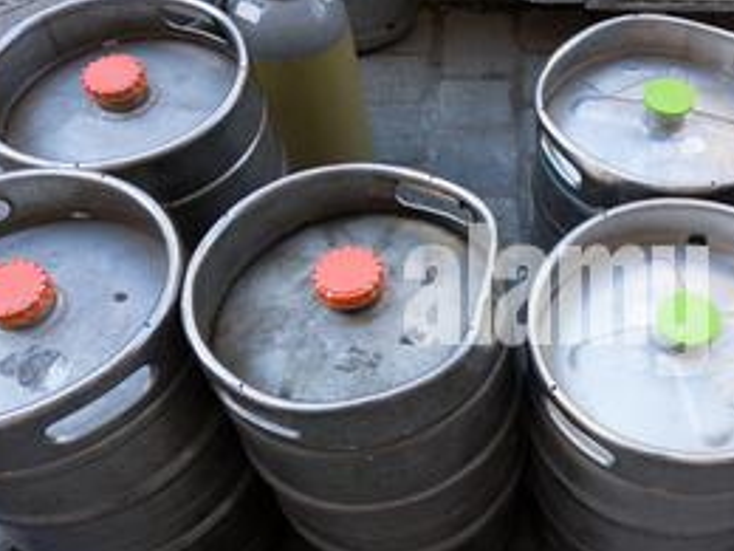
* **the keg handle at (108, 397) long side:** 19 centimeters
* **Euclidean the keg top rim at (707, 323)–the red keg cap at (15, 295):** 80 centimeters
